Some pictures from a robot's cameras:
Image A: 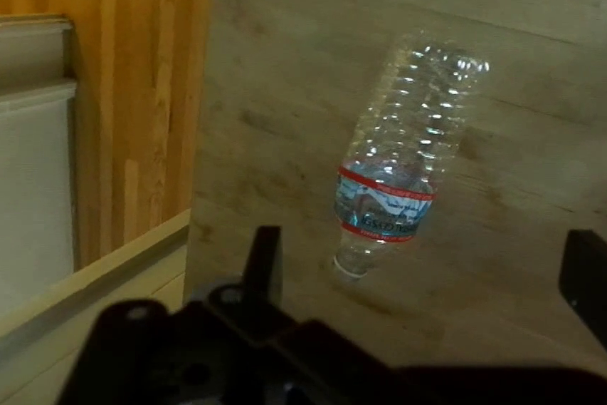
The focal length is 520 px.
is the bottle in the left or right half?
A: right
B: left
A
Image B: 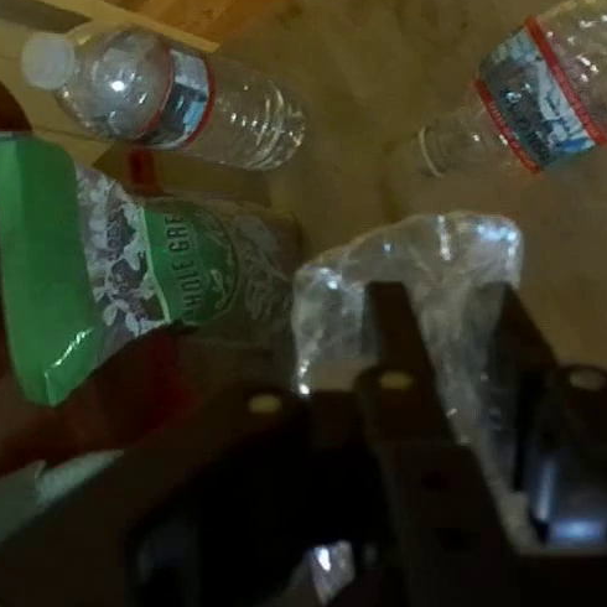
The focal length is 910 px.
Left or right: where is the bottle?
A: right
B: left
B
